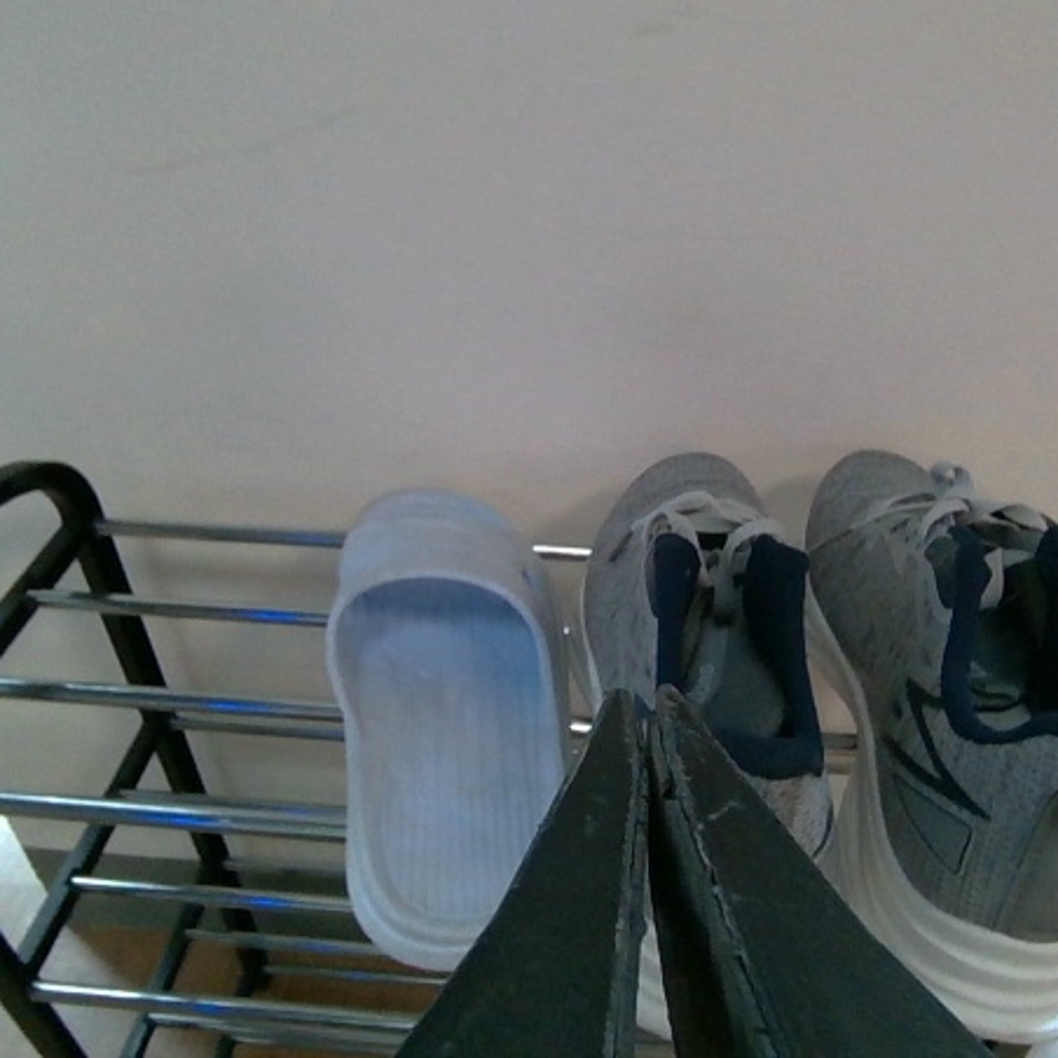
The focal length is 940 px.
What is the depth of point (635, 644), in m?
0.330
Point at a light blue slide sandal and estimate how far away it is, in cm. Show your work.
Pixel: (431, 731)
Endpoints: (344, 738), (568, 717)
Size in the image = sqrt((568 - 344)^2 + (738 - 717)^2) = 225 px
True size ≈ 9.3 cm
Depth = focal length * true size / size in the image = 940 * 9.3 / 225 = 38.9 cm
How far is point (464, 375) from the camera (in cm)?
48.8
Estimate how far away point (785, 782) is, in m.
0.229
